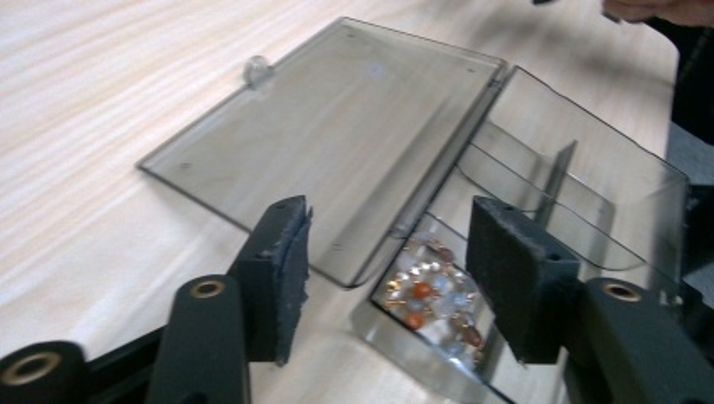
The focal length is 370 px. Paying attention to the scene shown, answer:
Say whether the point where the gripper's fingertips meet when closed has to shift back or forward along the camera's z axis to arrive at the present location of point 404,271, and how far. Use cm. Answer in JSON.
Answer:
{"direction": "forward", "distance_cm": 7.6}

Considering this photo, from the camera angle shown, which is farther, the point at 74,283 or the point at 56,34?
the point at 56,34

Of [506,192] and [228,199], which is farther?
[506,192]

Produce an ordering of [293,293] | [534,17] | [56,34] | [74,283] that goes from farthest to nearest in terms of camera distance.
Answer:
[534,17] > [56,34] > [74,283] > [293,293]

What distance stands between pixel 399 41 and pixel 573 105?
141 mm

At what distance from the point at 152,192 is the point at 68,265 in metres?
0.045

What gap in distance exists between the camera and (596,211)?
247mm

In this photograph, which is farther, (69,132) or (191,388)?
(69,132)

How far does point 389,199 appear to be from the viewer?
209 mm

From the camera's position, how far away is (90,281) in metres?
0.151

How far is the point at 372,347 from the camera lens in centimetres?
16.7

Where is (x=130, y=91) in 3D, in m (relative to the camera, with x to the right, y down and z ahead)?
(-0.125, -0.061, 0.200)

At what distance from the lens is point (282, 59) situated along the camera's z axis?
0.241 m

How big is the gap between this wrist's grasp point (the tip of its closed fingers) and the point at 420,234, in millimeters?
93

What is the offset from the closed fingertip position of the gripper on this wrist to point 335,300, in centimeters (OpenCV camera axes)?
(-2.0, 3.9, 6.0)

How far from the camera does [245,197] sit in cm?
18.7

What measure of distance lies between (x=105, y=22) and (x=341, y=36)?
0.149 m

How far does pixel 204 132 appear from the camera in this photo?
0.654 feet

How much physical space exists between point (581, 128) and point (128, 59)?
1.044ft

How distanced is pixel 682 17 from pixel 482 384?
319mm

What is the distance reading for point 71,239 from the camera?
157mm

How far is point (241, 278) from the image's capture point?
70 mm

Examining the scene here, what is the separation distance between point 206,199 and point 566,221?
0.217 m

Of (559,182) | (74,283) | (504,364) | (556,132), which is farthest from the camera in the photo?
(556,132)

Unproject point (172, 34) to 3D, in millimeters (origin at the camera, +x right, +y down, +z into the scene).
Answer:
(-116, -105, 228)

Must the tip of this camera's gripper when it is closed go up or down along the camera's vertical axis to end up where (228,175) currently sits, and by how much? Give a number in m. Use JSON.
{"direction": "up", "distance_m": 0.021}

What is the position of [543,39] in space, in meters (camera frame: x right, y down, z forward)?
(0.174, -0.153, 0.340)
